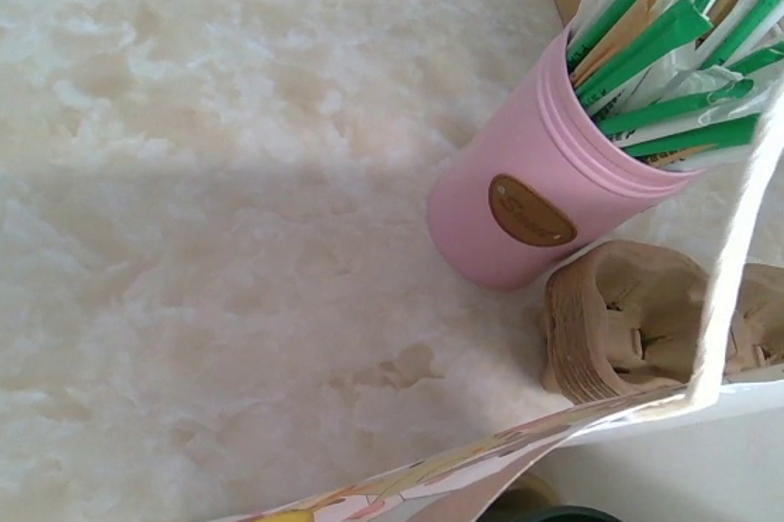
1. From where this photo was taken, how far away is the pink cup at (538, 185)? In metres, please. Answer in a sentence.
The pink cup at (538, 185) is at a depth of 0.299 m.
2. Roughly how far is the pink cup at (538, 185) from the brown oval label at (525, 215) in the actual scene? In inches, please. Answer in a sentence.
A straight line from the pink cup at (538, 185) to the brown oval label at (525, 215) would be 0.9 in long.
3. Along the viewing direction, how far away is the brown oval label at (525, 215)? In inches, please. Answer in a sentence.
The camera is separated from the brown oval label at (525, 215) by 12.5 in.
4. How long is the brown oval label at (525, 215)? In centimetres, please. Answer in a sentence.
The real-world length of the brown oval label at (525, 215) comes to approximately 5.5 cm.
